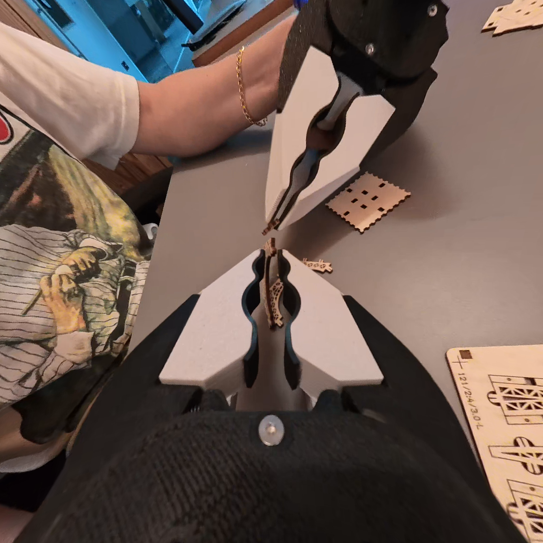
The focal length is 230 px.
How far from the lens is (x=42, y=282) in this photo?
0.806ft

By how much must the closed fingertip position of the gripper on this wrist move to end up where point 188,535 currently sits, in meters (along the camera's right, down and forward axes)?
(-0.013, 0.057, -0.116)

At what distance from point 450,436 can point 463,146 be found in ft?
0.683

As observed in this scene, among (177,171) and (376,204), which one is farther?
(177,171)

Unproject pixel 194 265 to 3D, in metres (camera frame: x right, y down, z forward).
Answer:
(-0.083, -0.006, 0.243)

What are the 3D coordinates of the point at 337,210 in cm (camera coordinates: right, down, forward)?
(5.6, -5.1, 19.3)

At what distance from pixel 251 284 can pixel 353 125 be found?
0.391ft

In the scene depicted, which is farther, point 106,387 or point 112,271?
point 112,271

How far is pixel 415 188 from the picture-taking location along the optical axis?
0.572 ft

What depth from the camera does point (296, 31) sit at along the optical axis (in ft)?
0.425

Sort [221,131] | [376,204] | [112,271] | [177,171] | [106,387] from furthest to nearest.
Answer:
1. [177,171]
2. [221,131]
3. [112,271]
4. [376,204]
5. [106,387]

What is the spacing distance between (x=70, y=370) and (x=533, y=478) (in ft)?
1.100

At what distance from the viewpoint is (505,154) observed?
0.157 m

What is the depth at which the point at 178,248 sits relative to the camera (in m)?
0.273

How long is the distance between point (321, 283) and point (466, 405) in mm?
90

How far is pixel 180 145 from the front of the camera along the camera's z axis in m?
0.333

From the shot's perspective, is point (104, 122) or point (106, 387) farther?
point (104, 122)

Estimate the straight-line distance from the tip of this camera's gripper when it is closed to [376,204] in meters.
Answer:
0.095

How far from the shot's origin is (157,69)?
4.245 metres

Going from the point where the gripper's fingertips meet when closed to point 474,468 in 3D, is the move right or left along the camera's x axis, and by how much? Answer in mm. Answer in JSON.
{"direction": "right", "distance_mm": 43}

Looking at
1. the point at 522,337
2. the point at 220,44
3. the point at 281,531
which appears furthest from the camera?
the point at 220,44

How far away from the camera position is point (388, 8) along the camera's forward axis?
129 millimetres

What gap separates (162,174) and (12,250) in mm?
288

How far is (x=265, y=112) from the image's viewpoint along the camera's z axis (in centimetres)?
27.2

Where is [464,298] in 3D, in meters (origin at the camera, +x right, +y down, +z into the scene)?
(0.109, 0.015, 0.128)

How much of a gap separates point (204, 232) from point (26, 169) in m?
0.202

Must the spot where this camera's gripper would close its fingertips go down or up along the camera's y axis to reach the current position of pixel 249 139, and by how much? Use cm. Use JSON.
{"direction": "up", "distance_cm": 17.3}
